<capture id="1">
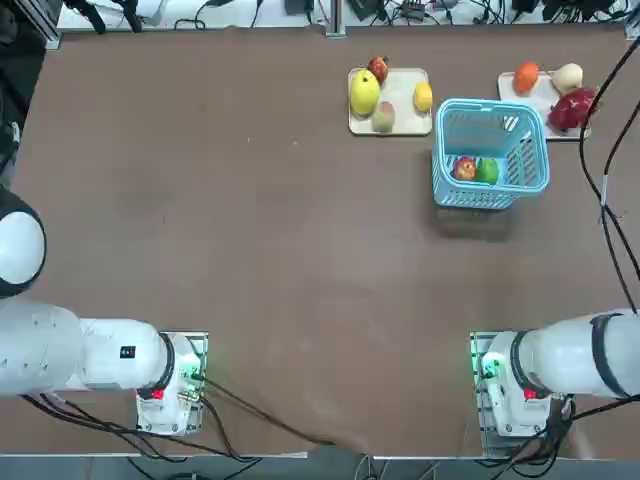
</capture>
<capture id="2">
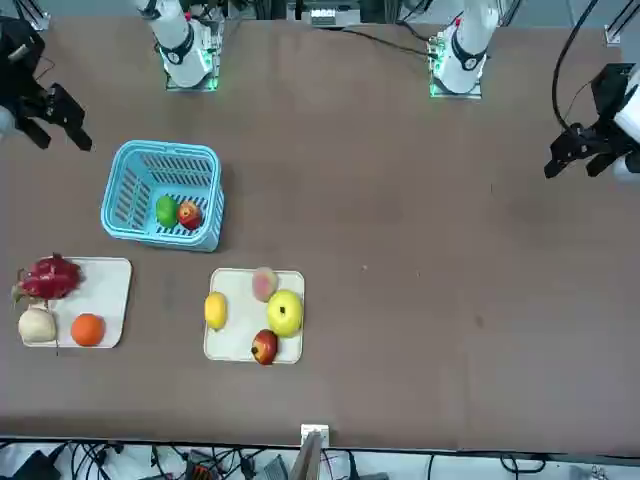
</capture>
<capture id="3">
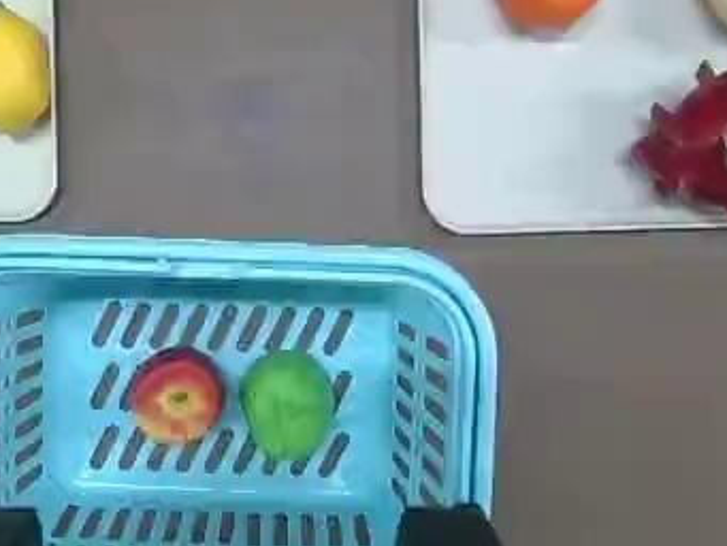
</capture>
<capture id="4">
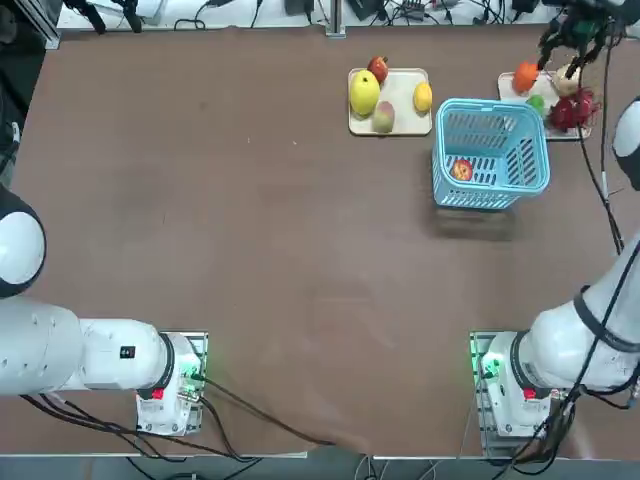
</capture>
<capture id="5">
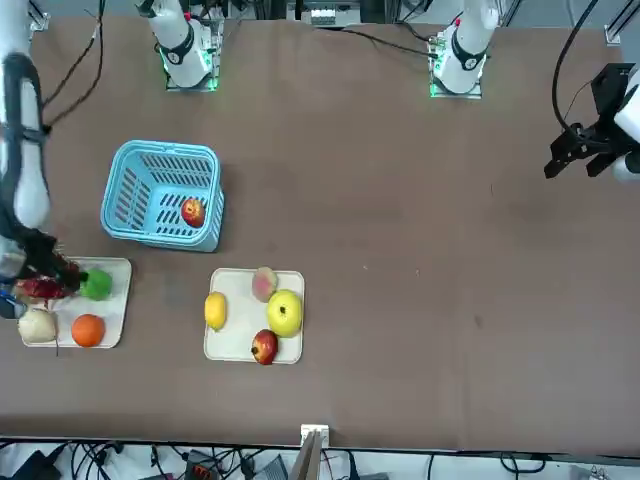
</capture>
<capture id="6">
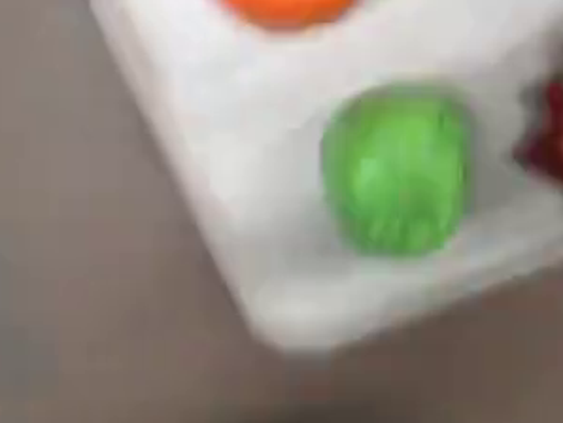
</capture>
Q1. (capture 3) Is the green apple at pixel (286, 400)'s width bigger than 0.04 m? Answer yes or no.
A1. yes

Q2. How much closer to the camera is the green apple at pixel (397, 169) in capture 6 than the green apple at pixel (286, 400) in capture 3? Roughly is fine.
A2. 0.27 m

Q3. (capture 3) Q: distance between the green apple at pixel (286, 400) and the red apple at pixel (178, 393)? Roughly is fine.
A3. 0.08 m

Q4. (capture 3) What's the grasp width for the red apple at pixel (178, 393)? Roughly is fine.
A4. 0.07 m

